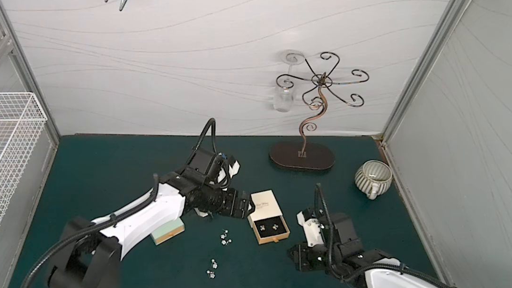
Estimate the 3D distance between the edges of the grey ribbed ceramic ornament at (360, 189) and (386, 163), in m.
0.131
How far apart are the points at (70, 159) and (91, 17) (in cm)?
47.4
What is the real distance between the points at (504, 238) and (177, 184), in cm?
74.8
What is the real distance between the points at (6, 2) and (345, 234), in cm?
100.0
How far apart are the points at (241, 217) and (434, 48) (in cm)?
75.3
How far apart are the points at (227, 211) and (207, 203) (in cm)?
5.7
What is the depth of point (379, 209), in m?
1.066
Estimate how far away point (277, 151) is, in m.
1.184
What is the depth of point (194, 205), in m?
0.679
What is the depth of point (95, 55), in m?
1.043
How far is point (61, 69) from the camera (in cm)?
104.5
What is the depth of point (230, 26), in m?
0.929
